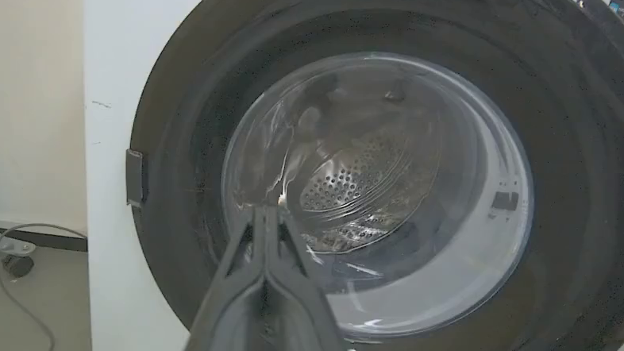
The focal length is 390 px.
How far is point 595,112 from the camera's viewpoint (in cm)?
31.9

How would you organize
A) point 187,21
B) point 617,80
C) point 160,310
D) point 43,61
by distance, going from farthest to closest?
point 43,61
point 160,310
point 187,21
point 617,80

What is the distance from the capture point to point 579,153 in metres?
0.341

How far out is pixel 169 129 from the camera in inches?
15.54

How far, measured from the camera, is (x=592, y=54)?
0.979 ft

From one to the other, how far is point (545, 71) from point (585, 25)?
0.141 feet

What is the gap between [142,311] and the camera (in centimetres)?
49.9

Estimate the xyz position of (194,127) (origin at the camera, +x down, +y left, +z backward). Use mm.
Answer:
(-50, 125, -403)

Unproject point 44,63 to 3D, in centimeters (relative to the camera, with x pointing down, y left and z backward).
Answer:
(-26.8, 63.9, -86.9)

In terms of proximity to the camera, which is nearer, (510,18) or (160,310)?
(510,18)

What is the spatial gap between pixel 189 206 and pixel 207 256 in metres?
0.066

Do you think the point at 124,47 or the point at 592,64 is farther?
the point at 124,47

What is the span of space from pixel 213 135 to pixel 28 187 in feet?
2.809

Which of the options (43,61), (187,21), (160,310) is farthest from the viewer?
(43,61)

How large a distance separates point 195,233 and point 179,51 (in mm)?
203

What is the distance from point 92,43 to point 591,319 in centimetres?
53.9

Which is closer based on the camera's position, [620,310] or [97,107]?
[620,310]

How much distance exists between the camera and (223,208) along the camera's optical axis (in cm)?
45.2

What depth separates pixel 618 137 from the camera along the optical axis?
1.030 feet

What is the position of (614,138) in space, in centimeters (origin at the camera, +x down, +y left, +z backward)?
(-2.8, -23.2, -31.6)

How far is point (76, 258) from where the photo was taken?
101.0 centimetres

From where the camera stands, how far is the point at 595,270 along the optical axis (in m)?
0.343

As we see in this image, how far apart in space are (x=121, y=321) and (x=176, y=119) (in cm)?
30.7
